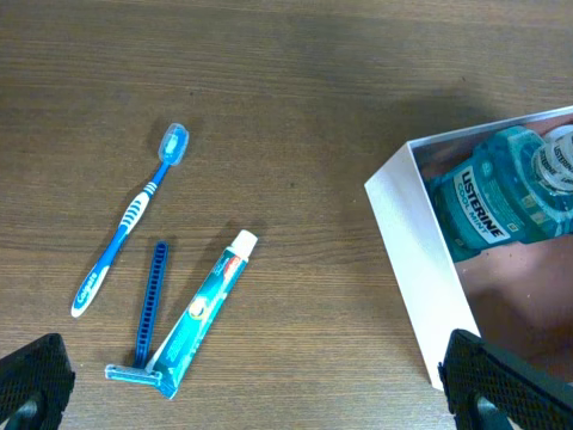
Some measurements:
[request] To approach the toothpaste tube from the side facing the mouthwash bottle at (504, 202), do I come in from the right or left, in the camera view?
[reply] right
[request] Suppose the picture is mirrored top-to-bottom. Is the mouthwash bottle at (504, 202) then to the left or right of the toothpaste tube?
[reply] right
